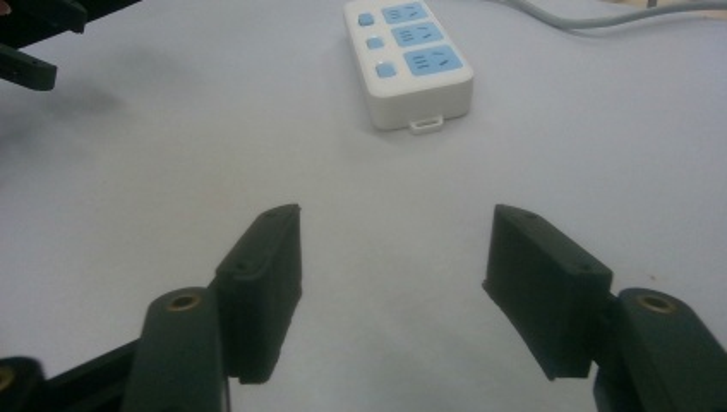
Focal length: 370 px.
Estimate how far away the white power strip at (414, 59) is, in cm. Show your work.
True span ≈ 7.1 cm
Opposite edges: (361, 74), (457, 49)
Span in the image = √((457 - 361)² + (74 - 49)²) = 99 px
Depth = focal length × true span / span in the image = 370 × 7.1 / 99 = 26.5 cm
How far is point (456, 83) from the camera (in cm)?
24.0
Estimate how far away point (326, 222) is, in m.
0.214
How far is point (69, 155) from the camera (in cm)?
28.9
